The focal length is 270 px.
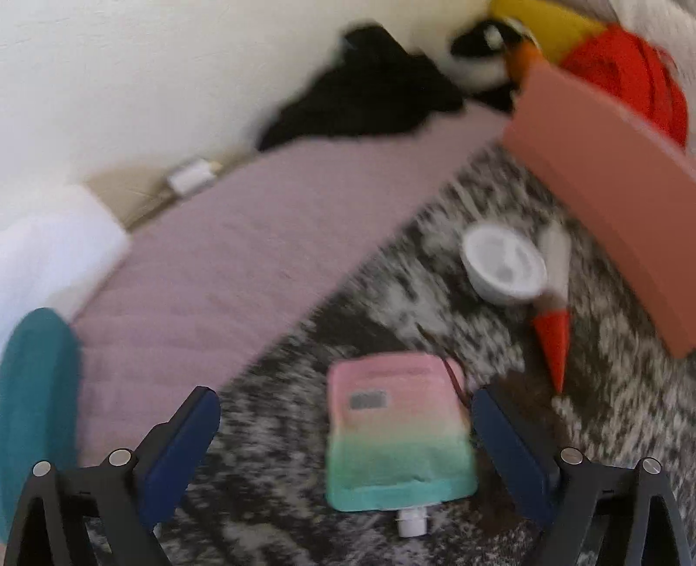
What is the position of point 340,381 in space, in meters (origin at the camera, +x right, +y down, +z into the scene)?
(-0.002, 0.044, 0.138)

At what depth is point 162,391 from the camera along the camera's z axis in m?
0.127

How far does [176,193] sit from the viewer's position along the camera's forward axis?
25.5 centimetres

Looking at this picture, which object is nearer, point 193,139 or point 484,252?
point 484,252

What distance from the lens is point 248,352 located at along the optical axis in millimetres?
149

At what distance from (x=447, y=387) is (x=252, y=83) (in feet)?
1.261

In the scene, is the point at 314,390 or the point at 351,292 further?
the point at 351,292

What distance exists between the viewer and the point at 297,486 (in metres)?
0.108

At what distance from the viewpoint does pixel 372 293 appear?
180mm

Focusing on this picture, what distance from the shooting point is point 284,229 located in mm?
217

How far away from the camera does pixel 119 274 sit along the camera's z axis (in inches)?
6.91

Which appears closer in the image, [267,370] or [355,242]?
[267,370]

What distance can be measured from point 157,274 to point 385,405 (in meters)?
0.180

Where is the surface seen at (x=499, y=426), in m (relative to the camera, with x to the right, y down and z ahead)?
(0.051, 0.044, 0.077)

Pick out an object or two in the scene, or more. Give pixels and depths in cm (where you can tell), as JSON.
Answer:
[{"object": "pastel pink-to-green pouch", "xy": [396, 435], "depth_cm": 11.8}, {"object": "mauve mat", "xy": [260, 261], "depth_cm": 19.4}, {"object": "mottled black-and-white cover", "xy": [609, 413]}]

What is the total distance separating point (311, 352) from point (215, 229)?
0.137 m

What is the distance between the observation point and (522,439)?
6.3 centimetres

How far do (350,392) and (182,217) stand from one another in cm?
21.1
